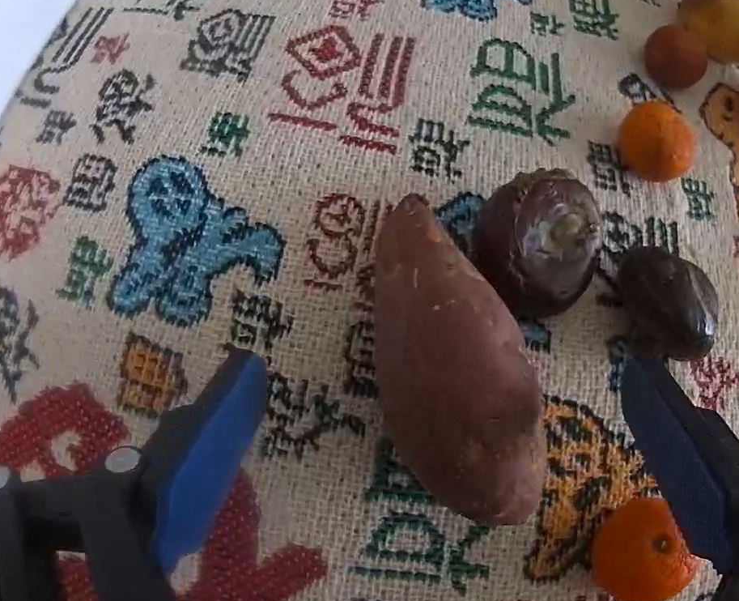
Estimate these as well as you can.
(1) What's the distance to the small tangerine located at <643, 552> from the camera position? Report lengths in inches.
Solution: That's 4.3 inches.
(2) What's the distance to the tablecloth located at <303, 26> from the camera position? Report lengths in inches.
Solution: That's 7.5 inches.
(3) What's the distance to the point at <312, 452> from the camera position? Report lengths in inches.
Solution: That's 5.5 inches.
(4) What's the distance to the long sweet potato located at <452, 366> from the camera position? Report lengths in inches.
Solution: That's 4.4 inches.
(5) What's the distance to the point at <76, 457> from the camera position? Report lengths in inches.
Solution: That's 5.2 inches.
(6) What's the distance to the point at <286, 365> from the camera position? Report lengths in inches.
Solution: That's 5.8 inches.
